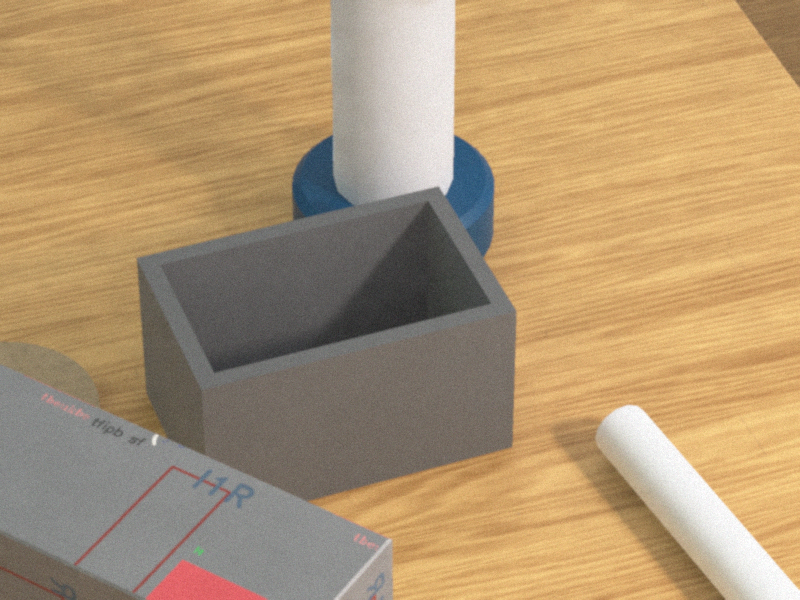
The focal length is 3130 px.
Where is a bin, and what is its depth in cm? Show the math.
Location: (342, 387)
Edge pixels: (299, 219), (363, 486)
Size in the image = √((363 - 299)² + (486 - 219)²) = 275 px
Real size ≈ 11.9 cm
Depth = focal length · real size / size in the image = 3130 · 11.9 / 275 = 135.4 cm
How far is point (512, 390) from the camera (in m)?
1.337
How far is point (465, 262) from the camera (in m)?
1.333
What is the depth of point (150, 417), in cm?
137.4
